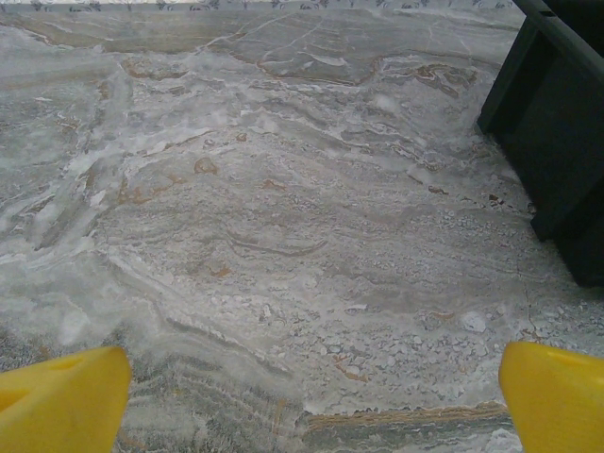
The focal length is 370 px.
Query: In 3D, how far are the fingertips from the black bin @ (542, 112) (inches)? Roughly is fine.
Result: Approx. 8 inches
